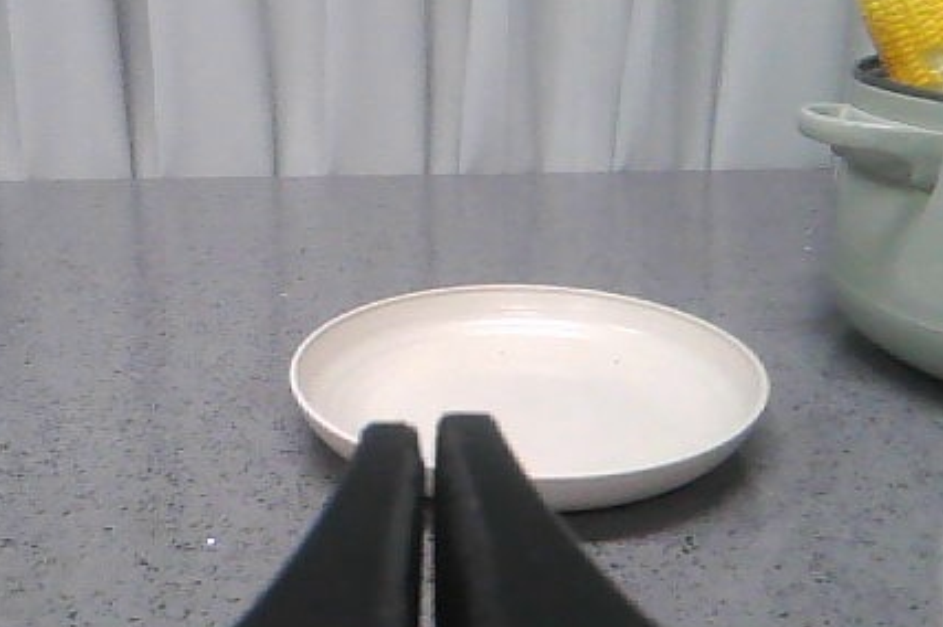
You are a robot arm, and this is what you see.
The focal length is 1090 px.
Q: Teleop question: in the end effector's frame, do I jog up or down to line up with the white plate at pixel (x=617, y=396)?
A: Down
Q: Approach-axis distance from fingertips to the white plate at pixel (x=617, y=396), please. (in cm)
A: Around 31cm
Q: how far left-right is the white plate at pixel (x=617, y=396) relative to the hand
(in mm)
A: 89mm to the right
